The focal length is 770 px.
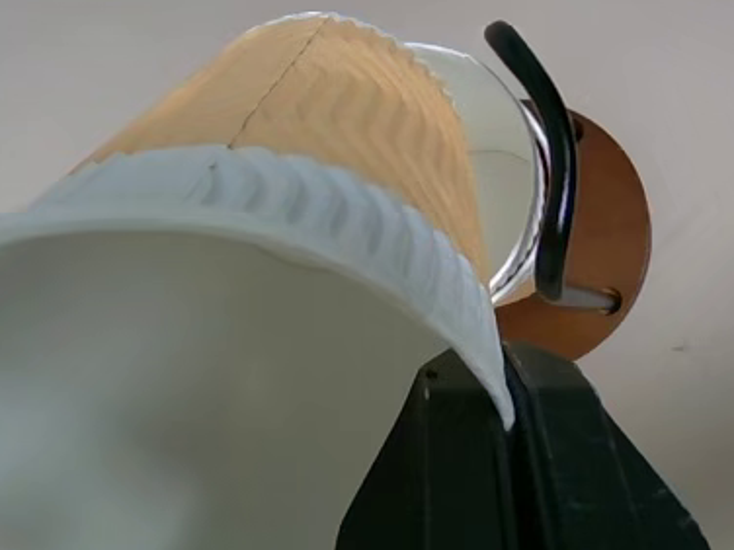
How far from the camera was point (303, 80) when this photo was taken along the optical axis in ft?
0.357

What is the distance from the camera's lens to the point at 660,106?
278 millimetres

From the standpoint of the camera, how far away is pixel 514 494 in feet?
0.225

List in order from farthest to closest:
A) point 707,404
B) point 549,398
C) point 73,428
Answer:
point 707,404
point 73,428
point 549,398

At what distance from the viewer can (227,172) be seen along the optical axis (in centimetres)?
6.7

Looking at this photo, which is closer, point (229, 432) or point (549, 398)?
point (549, 398)

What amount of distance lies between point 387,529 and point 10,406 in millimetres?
51

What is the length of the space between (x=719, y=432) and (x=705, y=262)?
6.0 cm

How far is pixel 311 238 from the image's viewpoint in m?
0.063

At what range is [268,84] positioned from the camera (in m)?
0.104

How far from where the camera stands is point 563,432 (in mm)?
68

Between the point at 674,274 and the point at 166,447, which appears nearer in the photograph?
the point at 166,447

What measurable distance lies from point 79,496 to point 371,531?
0.055m

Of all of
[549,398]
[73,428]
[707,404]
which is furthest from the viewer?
[707,404]

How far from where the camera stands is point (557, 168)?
0.536ft

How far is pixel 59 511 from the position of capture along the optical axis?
0.323ft

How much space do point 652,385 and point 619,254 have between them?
4.9 centimetres

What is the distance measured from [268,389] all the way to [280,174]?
6.2cm

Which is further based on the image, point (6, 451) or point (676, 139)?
point (676, 139)

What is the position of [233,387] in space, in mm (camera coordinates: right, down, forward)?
(-21, 18, 121)

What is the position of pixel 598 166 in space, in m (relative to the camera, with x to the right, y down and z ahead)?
(0.084, -0.039, 0.278)

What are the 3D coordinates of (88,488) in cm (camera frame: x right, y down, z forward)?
(-3.7, 2.9, 10.3)
